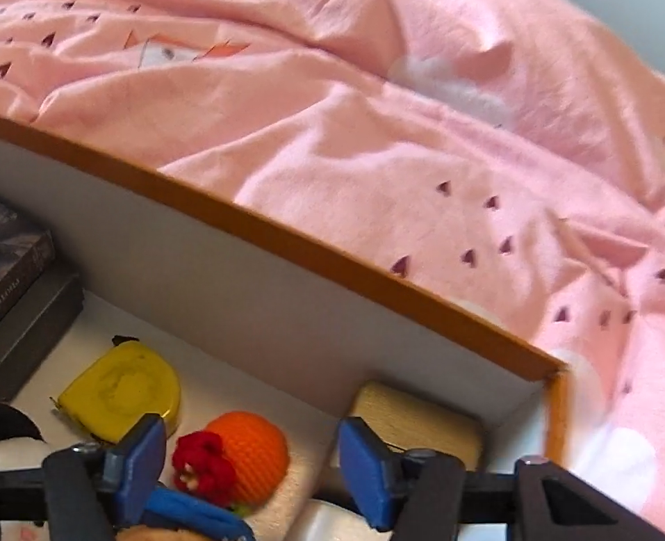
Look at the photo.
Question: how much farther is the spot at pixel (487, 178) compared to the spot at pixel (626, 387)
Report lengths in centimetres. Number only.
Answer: 10

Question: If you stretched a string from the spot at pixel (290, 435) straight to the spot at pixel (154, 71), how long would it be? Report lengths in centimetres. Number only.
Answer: 27

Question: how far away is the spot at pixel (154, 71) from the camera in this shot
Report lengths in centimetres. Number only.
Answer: 34

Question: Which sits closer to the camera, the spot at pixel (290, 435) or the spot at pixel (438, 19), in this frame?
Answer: spot at pixel (290, 435)

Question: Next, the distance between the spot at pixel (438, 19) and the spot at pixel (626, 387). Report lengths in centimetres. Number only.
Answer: 38

